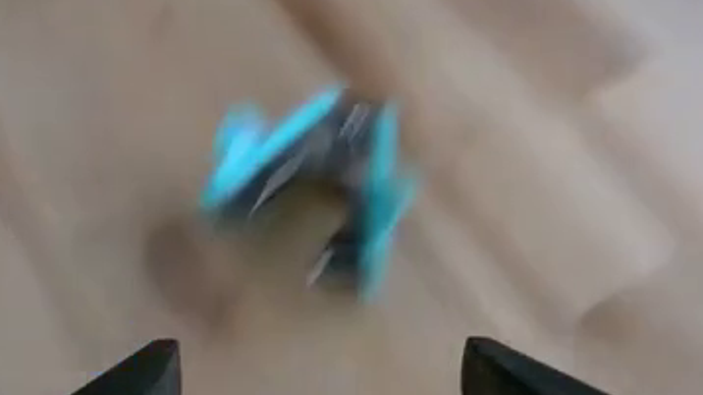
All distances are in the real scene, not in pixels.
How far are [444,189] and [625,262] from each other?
5.1 cm

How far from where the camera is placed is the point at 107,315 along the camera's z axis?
5.97 inches

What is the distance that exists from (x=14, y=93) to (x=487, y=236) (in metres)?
0.146

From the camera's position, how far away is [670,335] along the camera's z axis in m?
0.167

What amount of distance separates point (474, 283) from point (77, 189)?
0.111 meters

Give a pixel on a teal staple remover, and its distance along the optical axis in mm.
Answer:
(307,175), 173 mm

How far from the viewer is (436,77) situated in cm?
20.7

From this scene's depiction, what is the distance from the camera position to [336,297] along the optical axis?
0.162 m

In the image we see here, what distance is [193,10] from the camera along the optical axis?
0.212m

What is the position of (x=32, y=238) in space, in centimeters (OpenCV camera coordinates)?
(-8.5, 1.1, 16.0)

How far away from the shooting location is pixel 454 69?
0.686 feet

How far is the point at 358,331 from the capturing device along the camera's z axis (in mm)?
158

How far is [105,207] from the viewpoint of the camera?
0.168m

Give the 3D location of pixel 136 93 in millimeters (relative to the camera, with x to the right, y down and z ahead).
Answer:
(-66, -32, 191)

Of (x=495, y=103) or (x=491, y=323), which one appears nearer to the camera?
(x=491, y=323)

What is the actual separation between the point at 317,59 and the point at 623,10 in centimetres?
10.7

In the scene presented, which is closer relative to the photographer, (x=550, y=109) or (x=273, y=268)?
(x=273, y=268)

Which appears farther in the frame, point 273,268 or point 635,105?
point 635,105
